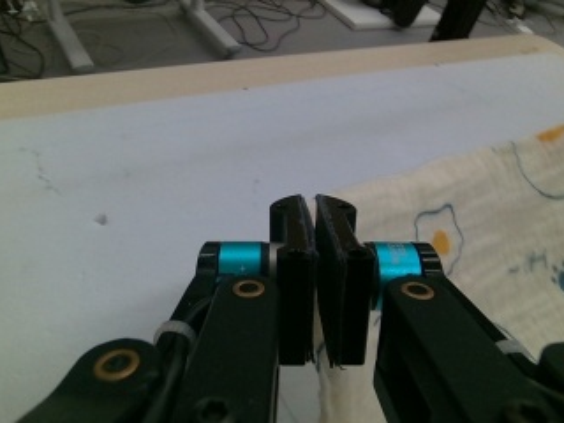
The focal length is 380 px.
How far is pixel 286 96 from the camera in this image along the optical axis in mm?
288

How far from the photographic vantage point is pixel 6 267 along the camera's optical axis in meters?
0.160

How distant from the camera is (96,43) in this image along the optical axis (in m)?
1.503

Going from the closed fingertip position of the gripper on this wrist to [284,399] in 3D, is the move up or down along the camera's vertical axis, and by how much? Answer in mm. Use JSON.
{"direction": "down", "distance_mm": 64}

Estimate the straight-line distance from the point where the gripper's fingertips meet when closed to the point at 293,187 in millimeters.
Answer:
112

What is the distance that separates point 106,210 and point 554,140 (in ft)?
0.753

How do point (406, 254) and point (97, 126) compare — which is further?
point (97, 126)

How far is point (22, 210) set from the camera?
7.07 inches

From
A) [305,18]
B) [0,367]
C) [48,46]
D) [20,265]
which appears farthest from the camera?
[305,18]

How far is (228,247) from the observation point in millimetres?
86

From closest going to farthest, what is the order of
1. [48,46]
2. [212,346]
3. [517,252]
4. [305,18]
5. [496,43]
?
[212,346]
[517,252]
[496,43]
[48,46]
[305,18]

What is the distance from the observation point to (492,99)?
344 mm

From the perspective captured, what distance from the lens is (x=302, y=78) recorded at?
31.0 cm

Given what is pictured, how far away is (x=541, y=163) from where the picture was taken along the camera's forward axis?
196mm

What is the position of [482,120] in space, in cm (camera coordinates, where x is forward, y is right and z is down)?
(31.5, 16.3, -7.4)

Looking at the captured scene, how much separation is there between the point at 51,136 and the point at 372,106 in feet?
0.731

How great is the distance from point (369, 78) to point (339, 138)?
98mm

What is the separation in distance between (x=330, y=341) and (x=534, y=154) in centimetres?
17.0

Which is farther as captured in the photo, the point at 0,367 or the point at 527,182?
the point at 527,182

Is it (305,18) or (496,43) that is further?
(305,18)

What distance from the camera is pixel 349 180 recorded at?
0.237 meters

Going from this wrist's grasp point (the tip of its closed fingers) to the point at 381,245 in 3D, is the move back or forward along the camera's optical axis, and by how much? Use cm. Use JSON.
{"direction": "back", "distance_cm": 3.0}

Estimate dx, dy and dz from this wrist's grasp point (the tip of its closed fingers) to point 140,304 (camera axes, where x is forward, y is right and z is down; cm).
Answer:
(4.6, -6.6, 3.2)

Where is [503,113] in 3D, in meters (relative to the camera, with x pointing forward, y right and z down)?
(0.329, 0.188, -0.083)

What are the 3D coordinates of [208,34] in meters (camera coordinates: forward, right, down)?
(1.614, -0.311, -0.753)

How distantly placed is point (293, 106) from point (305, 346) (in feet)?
0.736

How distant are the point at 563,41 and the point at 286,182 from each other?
10.018 ft
